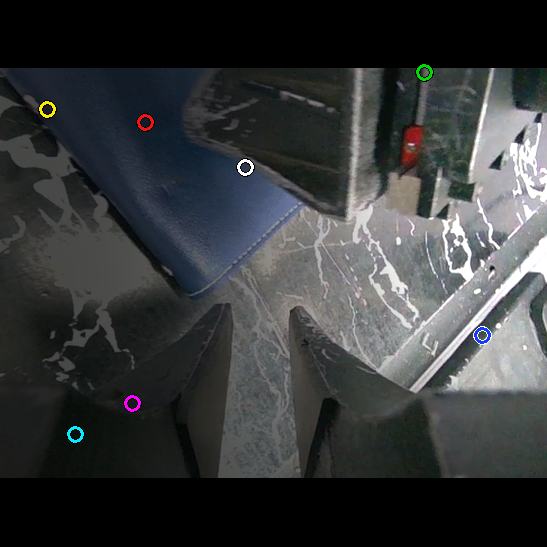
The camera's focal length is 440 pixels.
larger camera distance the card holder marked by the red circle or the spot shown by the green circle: card holder marked by the red circle
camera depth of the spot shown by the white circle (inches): 7
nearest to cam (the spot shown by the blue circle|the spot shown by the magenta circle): spot shown by the magenta circle
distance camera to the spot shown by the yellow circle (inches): 5
